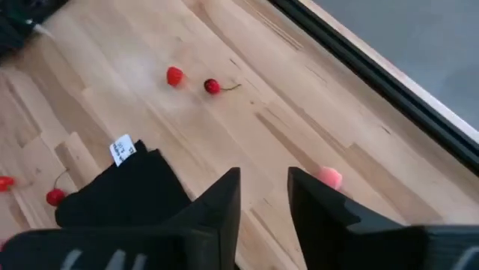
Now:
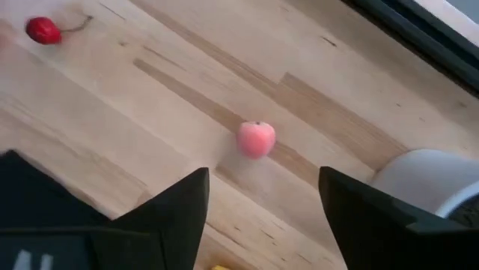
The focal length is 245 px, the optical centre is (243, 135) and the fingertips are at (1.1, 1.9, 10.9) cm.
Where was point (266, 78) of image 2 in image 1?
[339, 143]
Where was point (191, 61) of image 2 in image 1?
[294, 122]
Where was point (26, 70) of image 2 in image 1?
[188, 105]
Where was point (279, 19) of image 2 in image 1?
[354, 110]
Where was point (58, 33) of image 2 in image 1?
[218, 89]
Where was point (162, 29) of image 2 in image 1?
[280, 100]
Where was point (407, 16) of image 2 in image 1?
[439, 124]
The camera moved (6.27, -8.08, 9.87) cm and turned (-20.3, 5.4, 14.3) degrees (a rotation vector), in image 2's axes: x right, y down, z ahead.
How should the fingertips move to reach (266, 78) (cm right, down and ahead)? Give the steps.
Match in image 1: (339, 143)
Lens distortion: small
With the camera's turn undone = (339, 143) rotated by (20.3, -5.4, -14.3) degrees = (307, 33)
Shift in y = 33 − 78 = -45 px
Pixels from centre = 33 − 135 = -102 px
Depth = (focal length × move down − pixels from centre × move ahead) / shift = (245 × (-8.08) − (-102) × 9.87) / (-45) = (-1979.6 − (-1006.74)) / (-45) = -972.86 / (-45) = 21.6 cm
Right of the camera = (x − centre x) × depth / focal length = (266 − 243) × 21.6 / 245 = 2.0 cm
Down from the camera = (y − centre y) × depth / focal length = (78 − 135) × 21.6 / 245 = -5.0 cm
From the fingertips = (right, down, depth) − fingertips = (2.0, -5.0, 21.6) − (1.1, 1.9, 10.9) = (0.9, -6.9, 10.7) cm
Between the fingers? no
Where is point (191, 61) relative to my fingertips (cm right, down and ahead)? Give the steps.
Match in image 1: (294, 122)
Lens distortion: small
With the camera's turn undone = (294, 122) rotated by (20.3, -5.4, -14.3) degrees = (257, 20)
Shift in x = 257 − 191 = 66 px
Pixels from centre = 257 − 243 = 14 px
Depth = (focal length × move right − pixels from centre × move ahead) / shift = (245 × 6.27 − 14 × 9.87) / 66 = (1536.15 − 138.18) / 66 = 1397.97 / 66 = 21.2 cm
Right of the camera = (x − centre x) × depth / focal length = (191 − 243) × 21.2 / 245 = -4.5 cm
Down from the camera = (y − centre y) × depth / focal length = (61 − 135) × 21.2 / 245 = -6.4 cm
From the fingertips = (right, down, depth) − fingertips = (-4.5, -6.4, 21.2) − (1.1, 1.9, 10.9) = (-5.6, -8.3, 10.3) cm
Between the fingers? no
